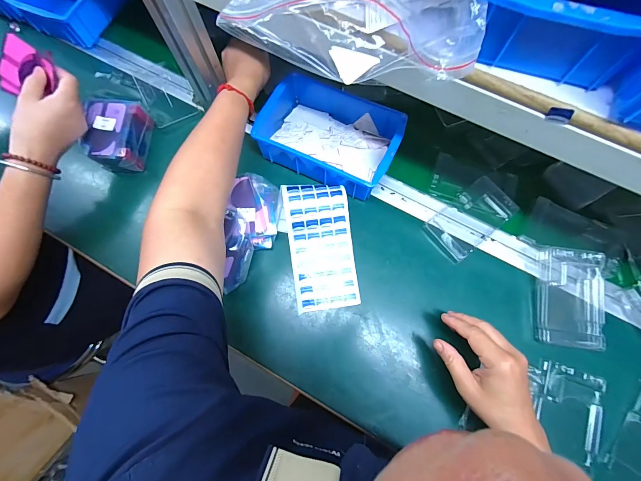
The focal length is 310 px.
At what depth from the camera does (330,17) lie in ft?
0.949

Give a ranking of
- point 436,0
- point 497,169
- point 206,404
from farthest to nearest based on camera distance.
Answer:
point 497,169 > point 436,0 > point 206,404

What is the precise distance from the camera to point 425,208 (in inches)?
19.28

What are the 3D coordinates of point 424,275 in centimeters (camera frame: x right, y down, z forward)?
(15.2, 5.1, 46.0)

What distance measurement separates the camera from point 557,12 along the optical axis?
0.216 metres

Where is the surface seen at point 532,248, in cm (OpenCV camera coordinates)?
(31.0, 1.1, 45.9)

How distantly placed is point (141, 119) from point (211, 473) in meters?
0.517

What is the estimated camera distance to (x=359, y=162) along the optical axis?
0.482 m

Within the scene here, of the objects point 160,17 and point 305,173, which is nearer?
point 160,17

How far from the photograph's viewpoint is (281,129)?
508 millimetres

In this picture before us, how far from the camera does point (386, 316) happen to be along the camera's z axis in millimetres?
443

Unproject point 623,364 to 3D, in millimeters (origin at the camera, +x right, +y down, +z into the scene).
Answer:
(393, 161, 407)

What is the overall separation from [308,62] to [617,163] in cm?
29.2

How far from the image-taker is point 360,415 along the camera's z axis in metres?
0.403

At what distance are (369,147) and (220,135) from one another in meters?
0.231

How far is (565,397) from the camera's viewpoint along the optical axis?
15.69 inches

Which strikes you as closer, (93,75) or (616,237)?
(616,237)

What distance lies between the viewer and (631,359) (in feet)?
1.336

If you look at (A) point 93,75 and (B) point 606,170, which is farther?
(A) point 93,75

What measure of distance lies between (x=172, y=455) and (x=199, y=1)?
462mm

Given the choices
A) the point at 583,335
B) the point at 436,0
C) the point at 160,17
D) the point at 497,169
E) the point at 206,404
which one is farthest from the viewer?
the point at 497,169

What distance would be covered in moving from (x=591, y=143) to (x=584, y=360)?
291 millimetres

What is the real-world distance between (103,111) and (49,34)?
10.58 inches
